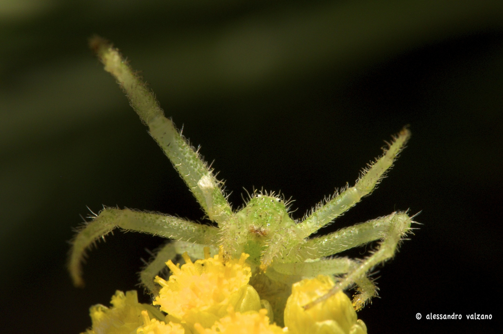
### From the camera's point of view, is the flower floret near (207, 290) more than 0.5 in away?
Yep

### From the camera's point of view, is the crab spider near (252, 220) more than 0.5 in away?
Yep

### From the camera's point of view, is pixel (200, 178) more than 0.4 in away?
Yep

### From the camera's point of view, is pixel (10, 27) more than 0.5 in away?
Yep

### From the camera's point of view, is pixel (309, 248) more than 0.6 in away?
Yep

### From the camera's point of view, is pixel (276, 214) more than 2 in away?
Nope

